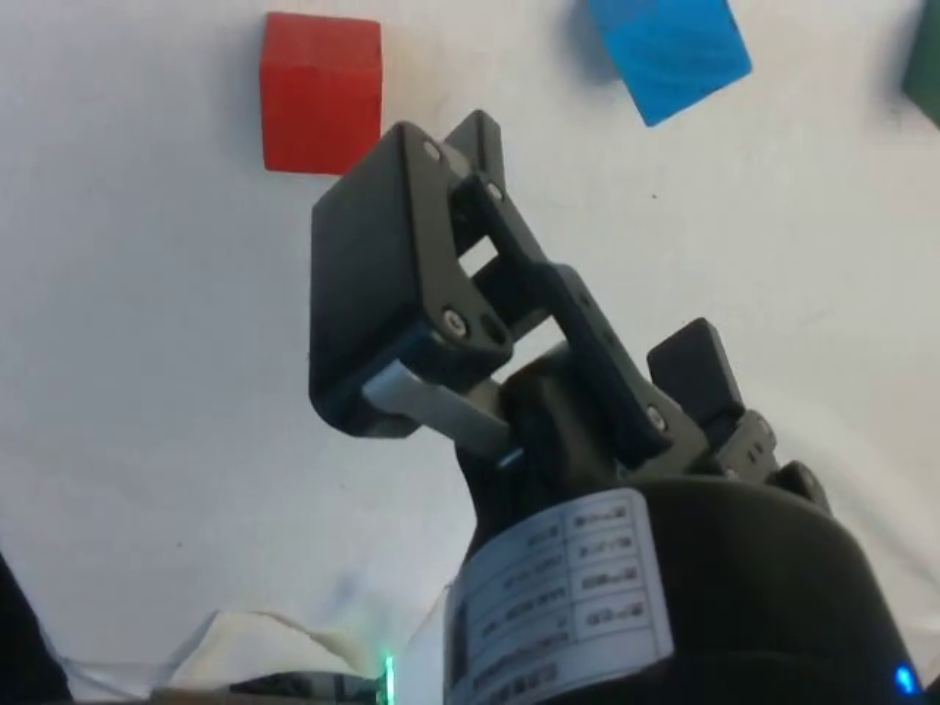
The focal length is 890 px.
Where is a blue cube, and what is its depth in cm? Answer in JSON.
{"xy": [677, 50], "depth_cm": 36.5}
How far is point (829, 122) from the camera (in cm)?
45.3
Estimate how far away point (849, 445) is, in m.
0.625
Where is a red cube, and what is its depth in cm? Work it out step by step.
Pixel: (320, 62)
Edges: (261, 92), (381, 96)
Apparent size = √((381 - 261)² + (96 - 92)²) = 120 px
True size ≈ 4.8 cm
Depth = focal length · true size / apparent size = 890 · 4.8 / 120 = 35.6 cm
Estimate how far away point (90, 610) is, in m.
0.694
